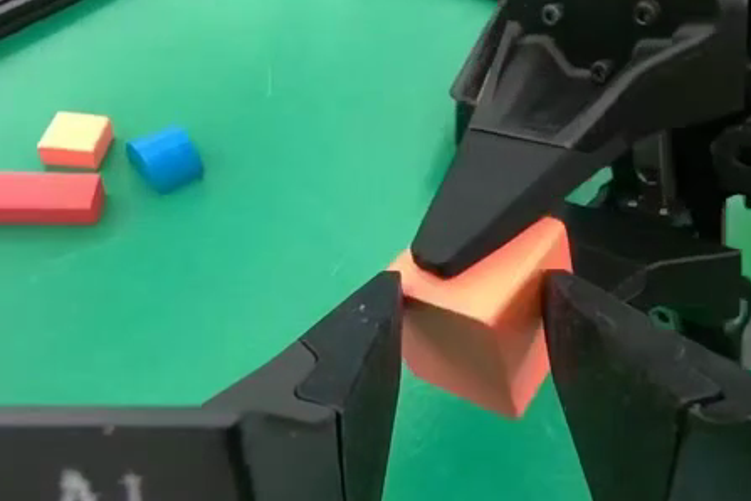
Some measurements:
<question>Turning the picture a quarter turn clockwise, is the blue block near (165, 157) then below or above the cube near (474, 347)?</question>
<answer>above</answer>
<question>If this photo were flipped top-to-bottom, would the blue block near (165, 157) be to the left or right of the cube near (474, 347)?</question>
<answer>left</answer>
<question>With focus locked on the cube near (474, 347), does the blue block near (165, 157) sit in front of the focus or behind the focus?</question>
<answer>behind the focus</answer>
<question>If the cube near (474, 347) and the blue block near (165, 157) swapped places, would the cube near (474, 347) look bigger to the camera afterward?</question>
<answer>no</answer>
